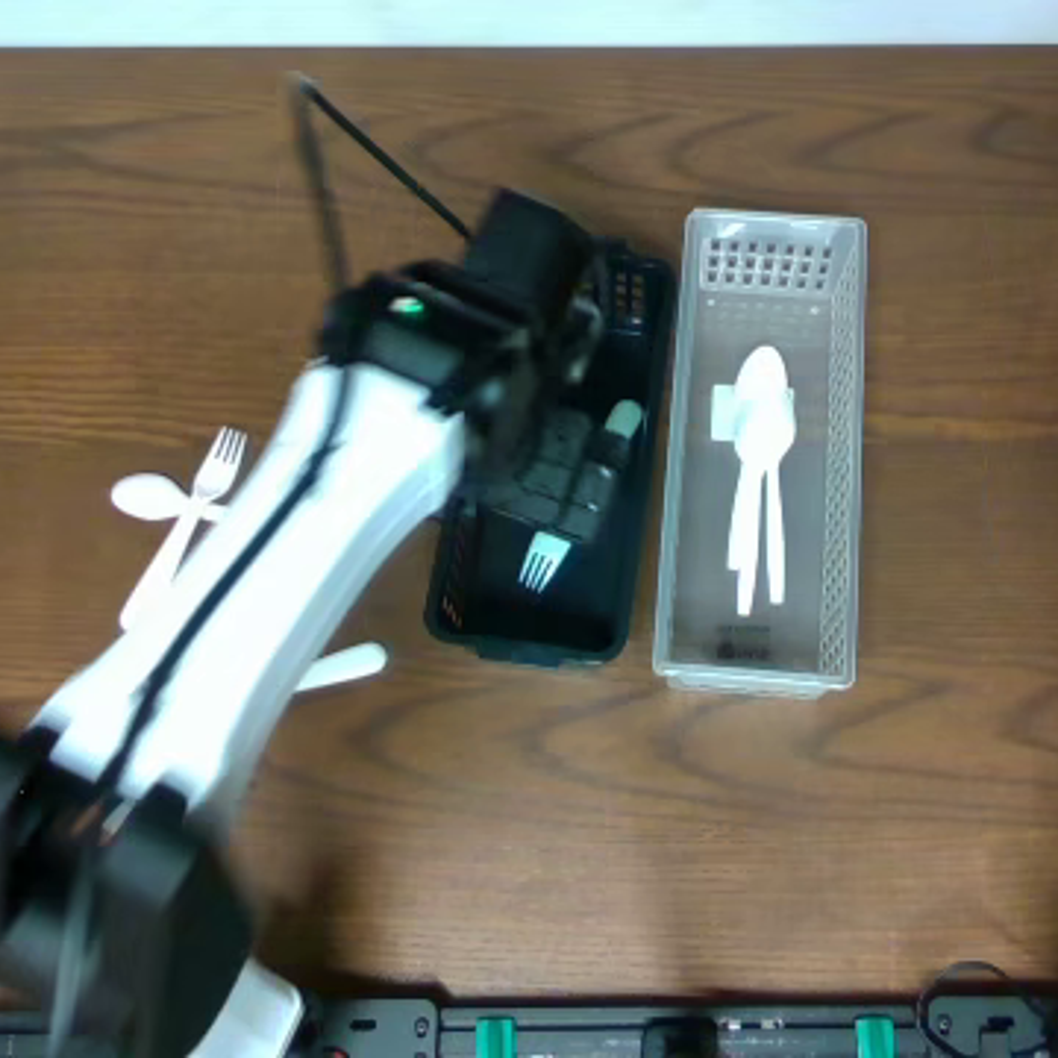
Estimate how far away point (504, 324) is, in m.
0.544
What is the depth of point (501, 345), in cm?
54.4
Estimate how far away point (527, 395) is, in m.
0.588
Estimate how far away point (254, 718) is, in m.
0.459
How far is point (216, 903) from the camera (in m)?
0.442
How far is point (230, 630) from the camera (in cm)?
45.4
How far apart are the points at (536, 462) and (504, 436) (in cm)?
13.6
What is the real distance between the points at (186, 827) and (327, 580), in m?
0.107
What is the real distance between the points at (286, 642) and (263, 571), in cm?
2.6
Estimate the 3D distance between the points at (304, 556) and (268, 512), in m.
0.022
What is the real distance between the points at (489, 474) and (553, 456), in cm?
5.9
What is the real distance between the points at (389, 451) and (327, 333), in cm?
6.2
